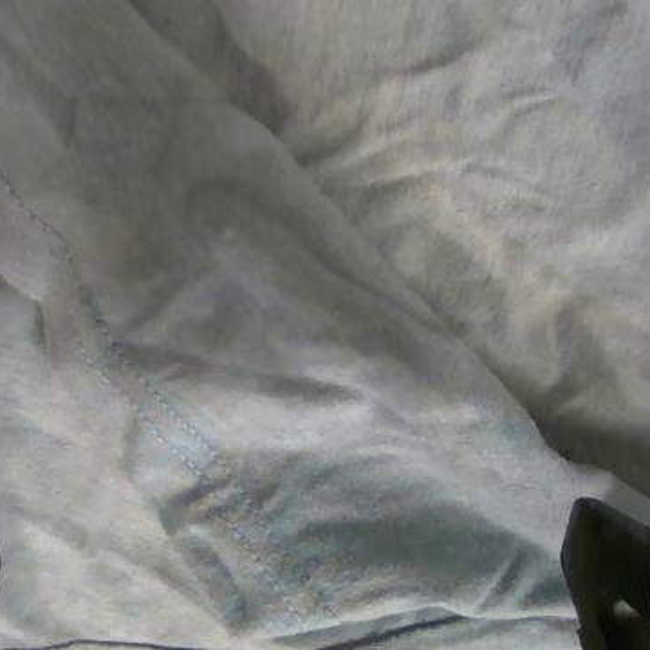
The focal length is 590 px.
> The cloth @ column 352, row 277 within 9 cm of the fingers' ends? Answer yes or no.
yes
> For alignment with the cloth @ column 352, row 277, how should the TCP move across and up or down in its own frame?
1.4 cm right; 2.9 cm up
